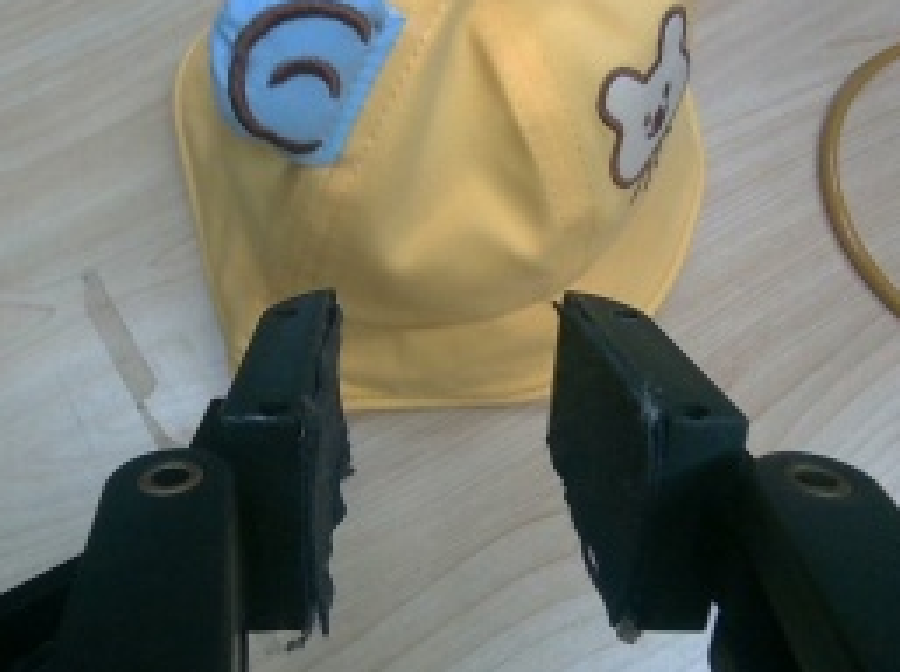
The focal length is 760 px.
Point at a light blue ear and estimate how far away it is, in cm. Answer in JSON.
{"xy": [309, 26], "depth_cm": 15.6}
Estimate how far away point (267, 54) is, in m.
0.158
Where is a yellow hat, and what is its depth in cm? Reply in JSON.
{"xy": [435, 120], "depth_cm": 19.3}
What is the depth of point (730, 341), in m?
0.269
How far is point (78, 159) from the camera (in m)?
0.299
